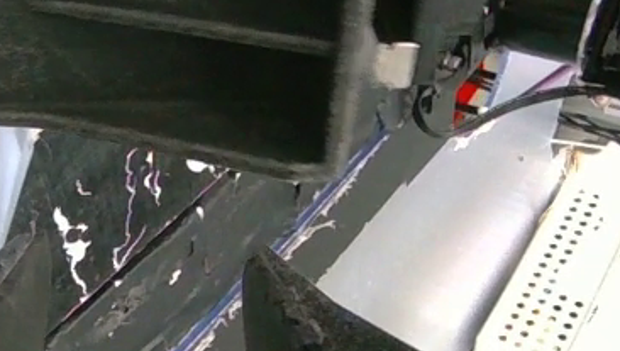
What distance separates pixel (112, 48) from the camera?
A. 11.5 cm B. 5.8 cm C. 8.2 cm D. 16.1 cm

A

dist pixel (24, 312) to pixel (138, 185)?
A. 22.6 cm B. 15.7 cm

B

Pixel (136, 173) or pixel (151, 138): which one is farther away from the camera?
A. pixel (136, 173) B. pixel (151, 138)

A

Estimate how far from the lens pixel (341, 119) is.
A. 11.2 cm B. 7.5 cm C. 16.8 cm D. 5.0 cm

A

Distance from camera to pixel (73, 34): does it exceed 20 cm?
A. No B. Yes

A

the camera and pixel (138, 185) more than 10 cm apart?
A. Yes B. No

A

